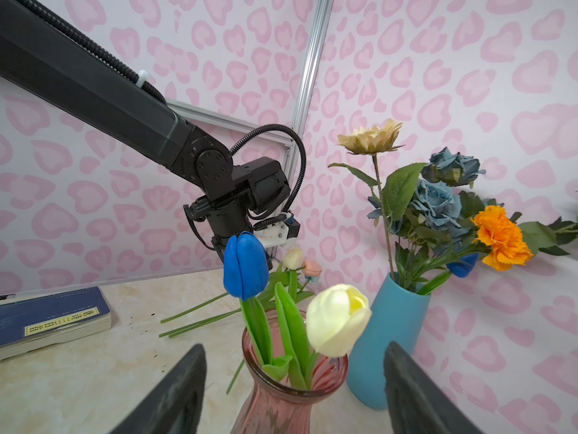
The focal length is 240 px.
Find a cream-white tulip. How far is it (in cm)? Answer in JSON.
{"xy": [337, 314], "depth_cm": 11.9}
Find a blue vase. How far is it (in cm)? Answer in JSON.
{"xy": [398, 308], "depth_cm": 38.7}
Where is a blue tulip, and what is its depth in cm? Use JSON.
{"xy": [246, 273], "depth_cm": 16.1}
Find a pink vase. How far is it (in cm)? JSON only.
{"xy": [275, 410], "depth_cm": 19.7}
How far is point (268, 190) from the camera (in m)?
0.359
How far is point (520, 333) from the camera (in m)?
0.410
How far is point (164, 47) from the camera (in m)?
0.543
